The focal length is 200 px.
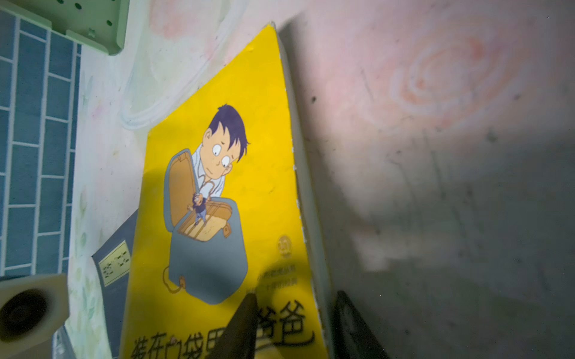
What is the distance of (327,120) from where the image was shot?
10.5 centimetres

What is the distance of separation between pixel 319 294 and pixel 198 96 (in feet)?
0.479

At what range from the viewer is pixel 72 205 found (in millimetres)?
502

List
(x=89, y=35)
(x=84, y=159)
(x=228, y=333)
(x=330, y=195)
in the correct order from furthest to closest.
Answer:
(x=84, y=159), (x=89, y=35), (x=330, y=195), (x=228, y=333)

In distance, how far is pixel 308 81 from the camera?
113 millimetres

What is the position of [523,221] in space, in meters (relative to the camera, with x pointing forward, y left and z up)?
(0.065, -0.074, -0.010)

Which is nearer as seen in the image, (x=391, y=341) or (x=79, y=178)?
(x=391, y=341)

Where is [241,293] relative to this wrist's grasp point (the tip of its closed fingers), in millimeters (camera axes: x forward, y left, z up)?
(3, 23, 3)

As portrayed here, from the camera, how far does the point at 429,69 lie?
8.1 centimetres

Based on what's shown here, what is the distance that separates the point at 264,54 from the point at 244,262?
0.109m

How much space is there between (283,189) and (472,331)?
0.280 feet

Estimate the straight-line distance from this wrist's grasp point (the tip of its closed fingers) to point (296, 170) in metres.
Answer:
0.058

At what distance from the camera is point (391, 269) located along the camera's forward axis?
86 mm

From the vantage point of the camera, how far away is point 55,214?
1.580 feet

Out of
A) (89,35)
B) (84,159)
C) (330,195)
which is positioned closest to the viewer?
(330,195)

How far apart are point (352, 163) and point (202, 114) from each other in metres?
0.109

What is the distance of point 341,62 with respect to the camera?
0.102 metres

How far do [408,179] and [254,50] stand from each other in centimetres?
11.1

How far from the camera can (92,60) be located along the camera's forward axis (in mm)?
390

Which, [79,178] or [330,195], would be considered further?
[79,178]

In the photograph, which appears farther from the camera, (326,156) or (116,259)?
(116,259)

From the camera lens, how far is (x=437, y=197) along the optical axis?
0.078 m

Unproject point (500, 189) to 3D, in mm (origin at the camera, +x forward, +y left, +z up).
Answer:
(68, -71, -1)

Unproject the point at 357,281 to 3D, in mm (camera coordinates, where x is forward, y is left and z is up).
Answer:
(94, -30, -41)

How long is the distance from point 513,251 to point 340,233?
59 millimetres

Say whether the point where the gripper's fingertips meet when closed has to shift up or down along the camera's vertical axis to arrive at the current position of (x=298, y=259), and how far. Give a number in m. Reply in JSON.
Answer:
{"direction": "up", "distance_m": 0.021}

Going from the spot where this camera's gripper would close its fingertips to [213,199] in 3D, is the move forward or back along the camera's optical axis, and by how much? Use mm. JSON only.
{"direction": "forward", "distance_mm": 28}
